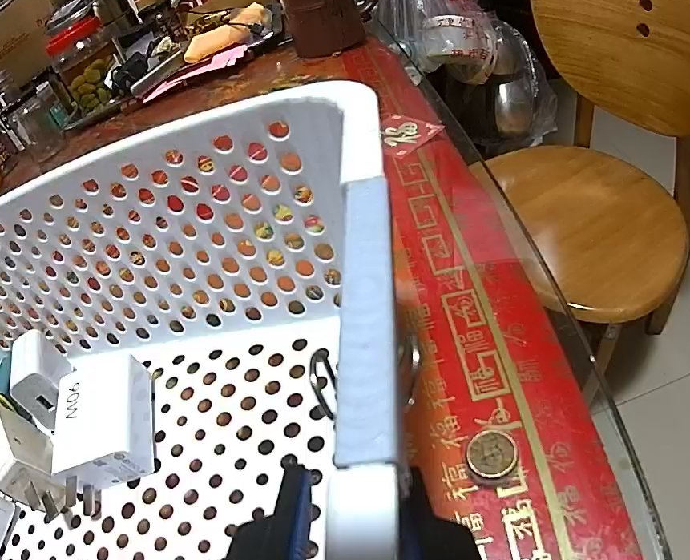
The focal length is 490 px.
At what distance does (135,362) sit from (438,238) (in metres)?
0.180

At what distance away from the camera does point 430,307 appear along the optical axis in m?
0.249

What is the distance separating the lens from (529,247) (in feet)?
0.860

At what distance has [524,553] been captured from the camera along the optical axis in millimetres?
157

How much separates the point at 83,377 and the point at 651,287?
28.48 inches

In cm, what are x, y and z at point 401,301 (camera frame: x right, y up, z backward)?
(3.0, -1.1, -25.7)

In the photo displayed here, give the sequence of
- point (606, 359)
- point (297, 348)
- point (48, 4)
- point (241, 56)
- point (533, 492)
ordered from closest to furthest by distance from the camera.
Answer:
point (533, 492)
point (297, 348)
point (241, 56)
point (606, 359)
point (48, 4)

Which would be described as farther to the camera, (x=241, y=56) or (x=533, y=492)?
(x=241, y=56)

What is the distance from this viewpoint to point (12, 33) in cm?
83.0

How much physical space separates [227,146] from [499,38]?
0.782m

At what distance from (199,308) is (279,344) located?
0.046 m

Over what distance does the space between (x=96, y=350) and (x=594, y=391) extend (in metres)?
0.272

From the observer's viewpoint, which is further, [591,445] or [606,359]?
[606,359]

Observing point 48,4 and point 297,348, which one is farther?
point 48,4

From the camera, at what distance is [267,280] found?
9.09 inches

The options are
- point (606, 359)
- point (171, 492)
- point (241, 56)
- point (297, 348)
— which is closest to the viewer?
point (171, 492)

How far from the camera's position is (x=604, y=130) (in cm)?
151.2

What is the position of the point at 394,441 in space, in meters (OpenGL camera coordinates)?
(0.008, -0.026, -0.075)

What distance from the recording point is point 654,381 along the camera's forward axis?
0.930 meters

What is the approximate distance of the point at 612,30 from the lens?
666 mm

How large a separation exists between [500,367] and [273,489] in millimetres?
115

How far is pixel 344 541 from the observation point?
2.71 inches

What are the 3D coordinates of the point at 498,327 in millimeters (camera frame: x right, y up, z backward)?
(75, -22, -231)
